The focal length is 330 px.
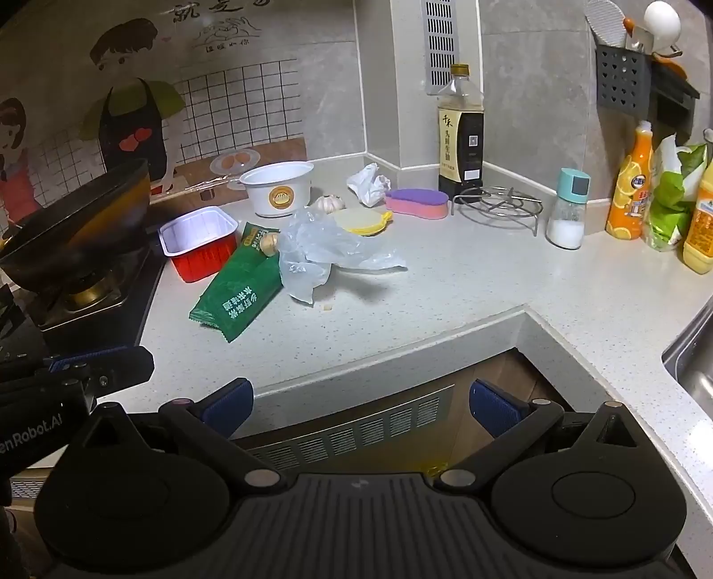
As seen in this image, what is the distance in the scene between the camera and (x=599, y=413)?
6.6 cm

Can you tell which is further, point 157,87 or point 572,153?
point 157,87

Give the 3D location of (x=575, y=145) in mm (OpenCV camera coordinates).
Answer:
(354, -241, 393)

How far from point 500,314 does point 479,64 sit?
1.734 ft

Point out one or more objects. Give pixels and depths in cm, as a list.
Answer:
- yellow logo (280, 191): 55.8 cm
- dark sauce bottle (461, 133): 49.9 cm

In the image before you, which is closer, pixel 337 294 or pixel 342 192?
pixel 337 294

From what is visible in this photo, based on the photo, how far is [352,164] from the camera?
2.466 feet

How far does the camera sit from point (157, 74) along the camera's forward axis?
480 millimetres

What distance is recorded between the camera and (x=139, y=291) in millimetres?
427

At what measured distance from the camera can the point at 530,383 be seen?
35.3 cm

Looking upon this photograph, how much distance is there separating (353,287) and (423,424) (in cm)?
21.4

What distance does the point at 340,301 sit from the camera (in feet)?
1.26

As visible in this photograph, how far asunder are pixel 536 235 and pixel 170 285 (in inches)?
23.19

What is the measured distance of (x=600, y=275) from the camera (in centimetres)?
37.6

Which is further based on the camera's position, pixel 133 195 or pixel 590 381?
pixel 133 195

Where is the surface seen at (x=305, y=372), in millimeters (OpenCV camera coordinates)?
(-47, 74, 303)

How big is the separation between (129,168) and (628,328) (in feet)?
2.74

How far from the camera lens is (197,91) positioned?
54.1cm
